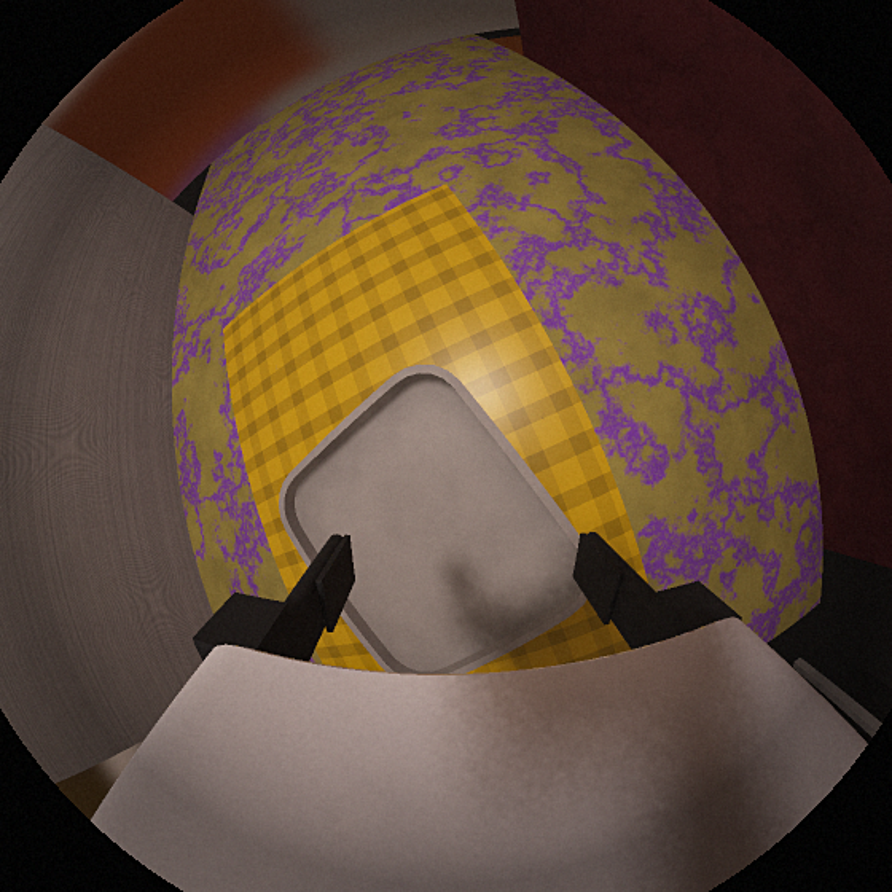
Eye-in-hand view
[INFO] the tray at [434, 528] side relative to gripper (left/right): left
[INFO] required lateral move for the spot at pixel [561, 137]: right
[INFO] left/right shift for the spot at pixel [762, 384]: right 27.3 centimeters
[INFO] lateral move to align with the spot at pixel [741, 327]: right 26.0 centimeters
[INFO] fingertip plane to the tray at [434, 528]: 12.0 centimeters
[INFO] wrist image vertical delta from the tool axis to the spot at pixel [561, 137]: up 37.8 centimeters
